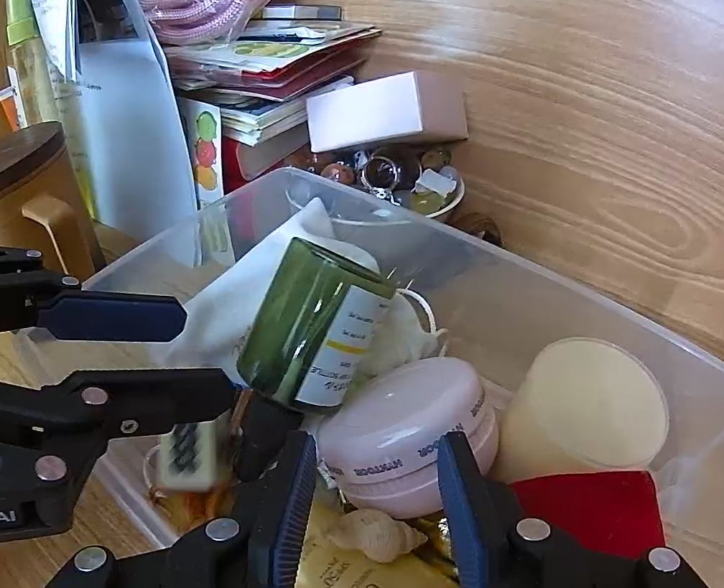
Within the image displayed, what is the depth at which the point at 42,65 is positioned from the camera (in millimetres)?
229

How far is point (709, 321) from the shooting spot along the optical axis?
23.7 centimetres

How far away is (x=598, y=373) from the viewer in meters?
0.13

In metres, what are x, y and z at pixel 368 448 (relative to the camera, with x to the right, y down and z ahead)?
(0.002, 0.045, 0.124)

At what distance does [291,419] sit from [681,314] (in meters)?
0.27

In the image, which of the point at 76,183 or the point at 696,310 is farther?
the point at 696,310

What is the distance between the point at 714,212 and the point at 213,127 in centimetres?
29.9

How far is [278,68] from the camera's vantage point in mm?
201

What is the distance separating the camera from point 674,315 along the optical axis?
0.25 m

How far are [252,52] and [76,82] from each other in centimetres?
17.1

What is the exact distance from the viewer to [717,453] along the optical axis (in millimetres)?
136

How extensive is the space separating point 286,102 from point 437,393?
188 mm

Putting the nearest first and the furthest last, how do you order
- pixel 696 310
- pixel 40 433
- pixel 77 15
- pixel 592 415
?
pixel 40 433 < pixel 592 415 < pixel 77 15 < pixel 696 310

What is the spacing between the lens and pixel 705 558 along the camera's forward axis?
13.3 centimetres

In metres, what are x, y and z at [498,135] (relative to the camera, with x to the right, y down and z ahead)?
(0.086, -0.103, 0.263)

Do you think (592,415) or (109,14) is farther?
(109,14)

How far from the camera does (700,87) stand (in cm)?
17.4

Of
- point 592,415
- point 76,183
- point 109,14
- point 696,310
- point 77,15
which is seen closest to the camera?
point 592,415

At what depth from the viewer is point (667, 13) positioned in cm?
16.1

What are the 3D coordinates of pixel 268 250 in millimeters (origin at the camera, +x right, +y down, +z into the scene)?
(-40, -19, 190)

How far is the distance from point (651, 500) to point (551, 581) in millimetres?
49

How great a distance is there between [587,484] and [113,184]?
0.34 m

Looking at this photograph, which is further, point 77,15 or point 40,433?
point 77,15
